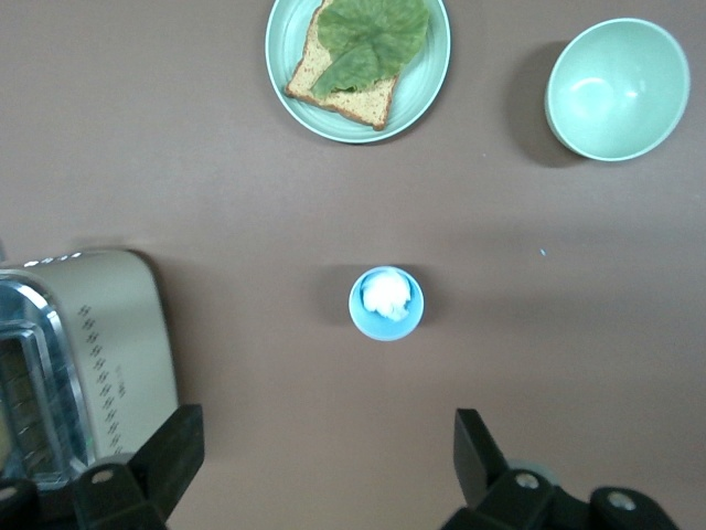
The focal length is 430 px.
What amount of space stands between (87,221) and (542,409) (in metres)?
0.616

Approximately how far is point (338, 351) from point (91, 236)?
1.119 feet

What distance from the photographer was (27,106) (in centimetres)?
50.8

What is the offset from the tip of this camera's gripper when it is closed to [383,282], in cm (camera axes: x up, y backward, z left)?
(4.8, -33.2, -4.1)

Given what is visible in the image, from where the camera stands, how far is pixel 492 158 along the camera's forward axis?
0.490m

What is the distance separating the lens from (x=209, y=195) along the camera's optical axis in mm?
515

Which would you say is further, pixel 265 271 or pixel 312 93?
pixel 265 271

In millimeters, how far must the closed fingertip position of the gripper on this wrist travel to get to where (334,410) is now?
406

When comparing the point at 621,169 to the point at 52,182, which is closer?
the point at 621,169

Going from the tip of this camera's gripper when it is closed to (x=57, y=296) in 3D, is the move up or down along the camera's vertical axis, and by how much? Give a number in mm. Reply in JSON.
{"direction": "up", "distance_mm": 39}

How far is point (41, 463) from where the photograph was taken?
0.402 meters

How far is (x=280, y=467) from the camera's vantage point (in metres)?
0.570

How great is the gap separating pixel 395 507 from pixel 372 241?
35.9 cm

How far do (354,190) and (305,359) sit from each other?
22.0cm

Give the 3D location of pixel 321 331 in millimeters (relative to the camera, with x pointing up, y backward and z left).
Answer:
(-78, -536, 44)

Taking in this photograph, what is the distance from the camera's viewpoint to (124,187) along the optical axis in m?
0.518

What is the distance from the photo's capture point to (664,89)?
43.2 cm

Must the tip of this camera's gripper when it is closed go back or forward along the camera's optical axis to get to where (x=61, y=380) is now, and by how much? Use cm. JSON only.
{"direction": "forward", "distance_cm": 21.1}

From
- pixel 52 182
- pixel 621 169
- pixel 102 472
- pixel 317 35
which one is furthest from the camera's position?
pixel 52 182

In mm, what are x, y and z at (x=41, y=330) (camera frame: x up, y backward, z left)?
(-52, -365, 271)

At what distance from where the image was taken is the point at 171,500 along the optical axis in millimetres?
128

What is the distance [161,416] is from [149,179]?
0.284m

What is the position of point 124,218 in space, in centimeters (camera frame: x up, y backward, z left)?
(6.4, -52.5, 28.7)

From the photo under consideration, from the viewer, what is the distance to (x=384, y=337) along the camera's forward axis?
0.464 meters

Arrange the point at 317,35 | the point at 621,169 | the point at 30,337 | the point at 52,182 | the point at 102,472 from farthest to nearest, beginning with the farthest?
the point at 52,182, the point at 621,169, the point at 317,35, the point at 30,337, the point at 102,472

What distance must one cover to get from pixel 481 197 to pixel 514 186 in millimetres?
39

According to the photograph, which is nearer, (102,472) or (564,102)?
(102,472)
